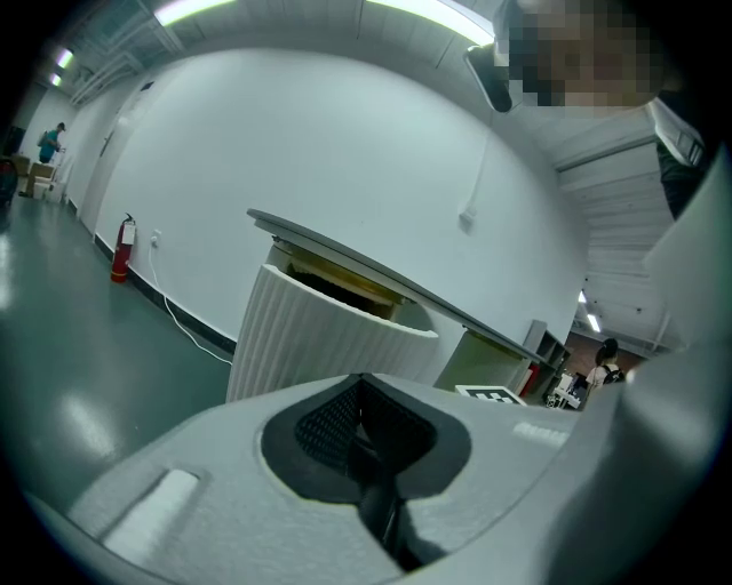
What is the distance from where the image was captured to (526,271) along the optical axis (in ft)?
3.316

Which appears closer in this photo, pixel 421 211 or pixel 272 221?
pixel 272 221

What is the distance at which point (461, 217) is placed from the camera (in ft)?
2.917

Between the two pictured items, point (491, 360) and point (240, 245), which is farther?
point (240, 245)

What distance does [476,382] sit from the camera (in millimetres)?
564

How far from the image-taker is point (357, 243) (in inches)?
32.99

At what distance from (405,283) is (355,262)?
0.082m

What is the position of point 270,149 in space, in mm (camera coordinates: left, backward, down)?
(521, -714, -783)

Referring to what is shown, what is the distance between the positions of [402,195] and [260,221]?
79.9 cm

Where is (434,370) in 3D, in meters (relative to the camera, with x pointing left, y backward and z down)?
(-0.428, -0.984, 0.498)

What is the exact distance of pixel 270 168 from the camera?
732 millimetres

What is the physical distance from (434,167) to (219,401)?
1581 mm

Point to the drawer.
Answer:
[320, 333]

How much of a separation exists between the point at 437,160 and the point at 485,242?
0.579m

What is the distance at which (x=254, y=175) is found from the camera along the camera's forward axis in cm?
72.5

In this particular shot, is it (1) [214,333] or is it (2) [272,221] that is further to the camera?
(1) [214,333]

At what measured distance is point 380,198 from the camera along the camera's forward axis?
2.697 feet

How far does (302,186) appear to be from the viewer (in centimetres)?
76.9
